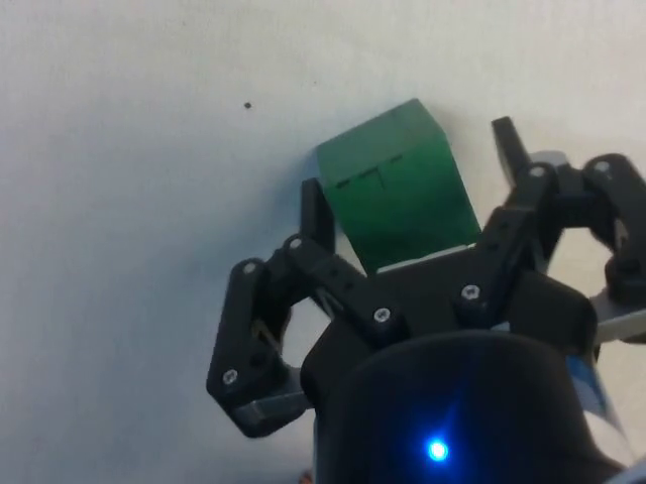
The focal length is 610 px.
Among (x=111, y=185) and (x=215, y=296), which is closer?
(x=111, y=185)

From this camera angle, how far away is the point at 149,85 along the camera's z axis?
10.05 inches

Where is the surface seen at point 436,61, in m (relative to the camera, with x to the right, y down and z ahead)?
(0.047, -0.081, 0.259)

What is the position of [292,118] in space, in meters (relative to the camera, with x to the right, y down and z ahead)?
(-0.014, -0.058, 0.266)

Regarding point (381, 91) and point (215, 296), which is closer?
point (381, 91)

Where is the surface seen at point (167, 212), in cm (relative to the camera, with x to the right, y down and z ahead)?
(-7.3, -1.9, 28.2)

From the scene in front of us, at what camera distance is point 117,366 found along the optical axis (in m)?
0.320

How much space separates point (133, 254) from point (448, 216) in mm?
149

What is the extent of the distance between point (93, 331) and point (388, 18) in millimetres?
203

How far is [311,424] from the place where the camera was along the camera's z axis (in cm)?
34.9

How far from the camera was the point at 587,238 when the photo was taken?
305 mm

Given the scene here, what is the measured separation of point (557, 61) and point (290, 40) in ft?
0.373

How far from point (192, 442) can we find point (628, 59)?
291mm

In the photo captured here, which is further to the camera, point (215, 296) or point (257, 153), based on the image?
point (215, 296)

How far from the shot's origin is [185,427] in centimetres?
34.2

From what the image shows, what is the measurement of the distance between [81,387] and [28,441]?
4.9cm

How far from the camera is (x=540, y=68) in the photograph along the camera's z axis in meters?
0.264

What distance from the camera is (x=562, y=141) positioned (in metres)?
0.280

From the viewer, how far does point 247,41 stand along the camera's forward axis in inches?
9.85

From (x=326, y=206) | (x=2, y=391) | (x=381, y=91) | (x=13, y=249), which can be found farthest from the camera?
(x=2, y=391)

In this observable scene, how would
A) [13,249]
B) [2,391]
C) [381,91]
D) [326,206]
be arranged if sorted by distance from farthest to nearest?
[2,391] → [13,249] → [381,91] → [326,206]

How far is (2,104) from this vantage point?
0.255 metres

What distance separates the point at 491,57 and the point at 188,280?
0.171 m
